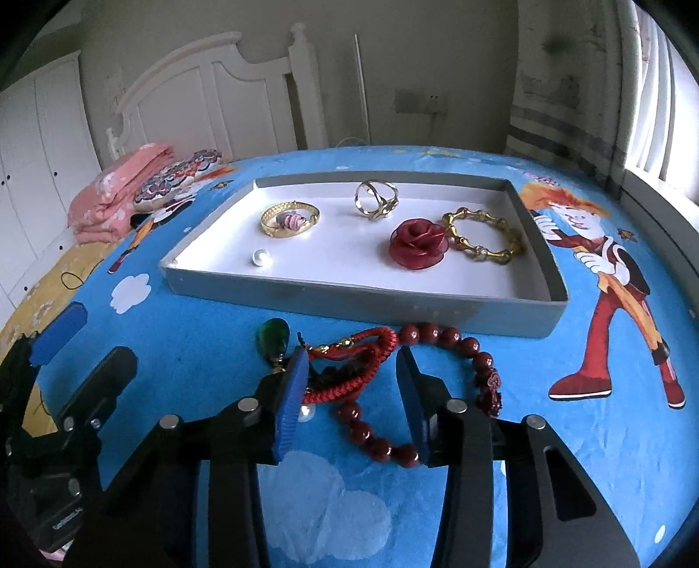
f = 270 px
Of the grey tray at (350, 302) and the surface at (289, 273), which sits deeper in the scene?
I think the surface at (289, 273).
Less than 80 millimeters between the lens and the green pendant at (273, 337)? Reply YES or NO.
NO
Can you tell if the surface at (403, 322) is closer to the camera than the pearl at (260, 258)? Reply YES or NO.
YES
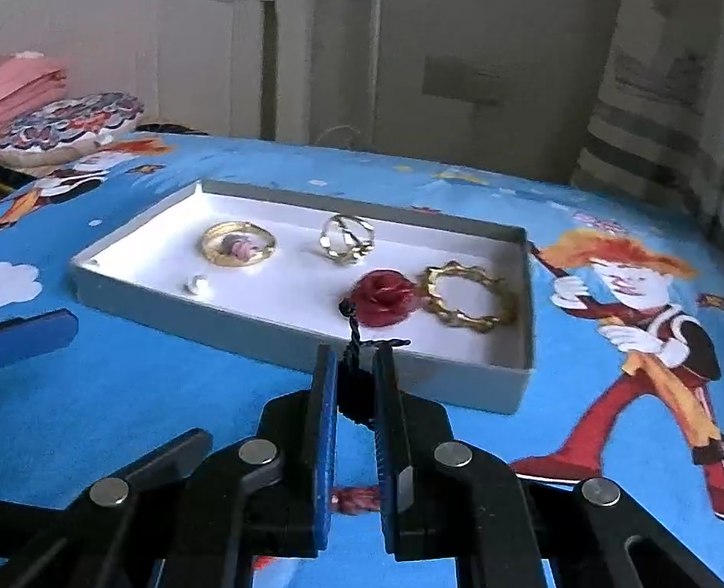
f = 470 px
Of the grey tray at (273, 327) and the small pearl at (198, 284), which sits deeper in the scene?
I think the small pearl.
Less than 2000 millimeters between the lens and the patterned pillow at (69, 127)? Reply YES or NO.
YES
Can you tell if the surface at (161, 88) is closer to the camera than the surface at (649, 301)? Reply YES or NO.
NO
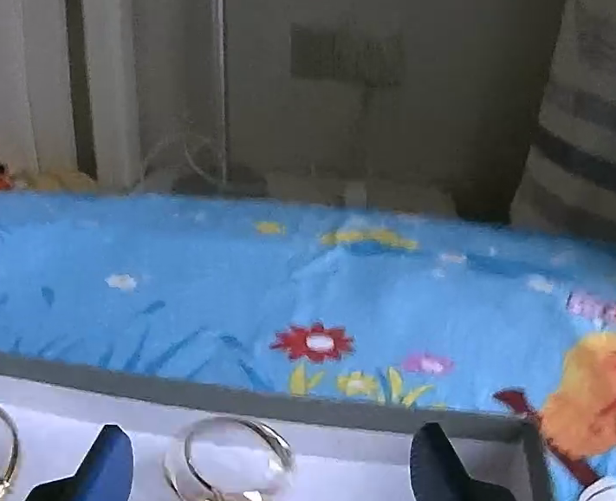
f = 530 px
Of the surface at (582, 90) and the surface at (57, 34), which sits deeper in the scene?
I think the surface at (57, 34).
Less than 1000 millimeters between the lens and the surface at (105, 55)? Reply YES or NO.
YES
